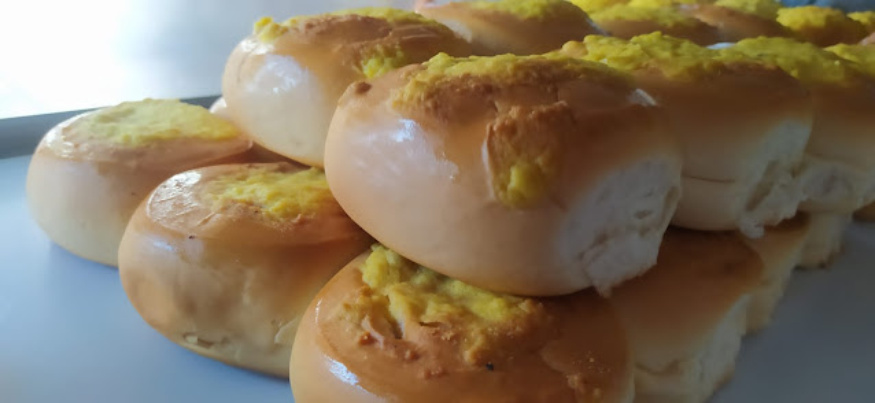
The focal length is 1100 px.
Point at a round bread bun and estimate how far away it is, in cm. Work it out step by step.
Pixel: (509, 170)
Endpoints: (328, 143), (676, 195)
Apparent size = √((676 − 328)² + (195 − 143)²) = 352 px
Actual size ≈ 8.5 cm
Depth = focal length × actual size / apparent size = 1100 × 8.5 / 352 = 26.6 cm
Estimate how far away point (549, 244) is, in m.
0.260
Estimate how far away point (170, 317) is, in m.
0.307
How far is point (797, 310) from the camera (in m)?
0.348
